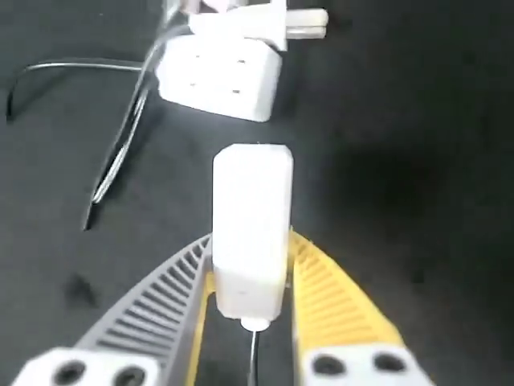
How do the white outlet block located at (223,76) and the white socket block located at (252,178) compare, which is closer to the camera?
white socket block

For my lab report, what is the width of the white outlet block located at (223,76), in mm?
30

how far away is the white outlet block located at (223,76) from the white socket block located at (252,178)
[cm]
6.3

